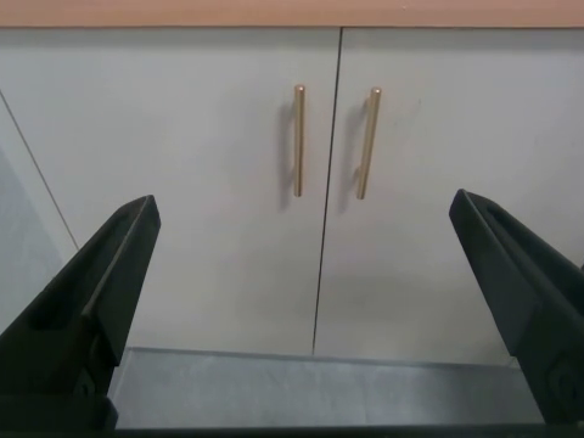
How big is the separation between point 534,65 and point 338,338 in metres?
0.520

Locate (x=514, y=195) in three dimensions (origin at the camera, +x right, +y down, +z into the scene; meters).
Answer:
(0.266, -0.028, 0.482)

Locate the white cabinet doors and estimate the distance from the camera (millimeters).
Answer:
[315, 183], 481 millimeters

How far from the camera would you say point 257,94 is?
1.334 ft

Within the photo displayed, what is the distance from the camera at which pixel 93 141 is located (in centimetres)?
45.4

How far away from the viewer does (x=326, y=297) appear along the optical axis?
2.087 ft

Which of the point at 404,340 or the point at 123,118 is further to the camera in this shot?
the point at 404,340

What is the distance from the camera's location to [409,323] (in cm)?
67.5

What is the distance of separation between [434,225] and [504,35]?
0.780ft

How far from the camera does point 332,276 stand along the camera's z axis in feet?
1.967

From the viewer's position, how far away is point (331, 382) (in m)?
0.813

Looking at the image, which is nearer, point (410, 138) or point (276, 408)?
point (410, 138)

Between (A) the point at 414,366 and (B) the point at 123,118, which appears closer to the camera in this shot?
(B) the point at 123,118

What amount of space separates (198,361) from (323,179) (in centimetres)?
55.6

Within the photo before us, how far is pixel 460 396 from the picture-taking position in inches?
31.64

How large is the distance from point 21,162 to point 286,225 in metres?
0.348

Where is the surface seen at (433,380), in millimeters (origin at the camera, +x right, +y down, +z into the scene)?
(294, 336, 823)

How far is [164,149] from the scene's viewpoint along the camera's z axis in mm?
457
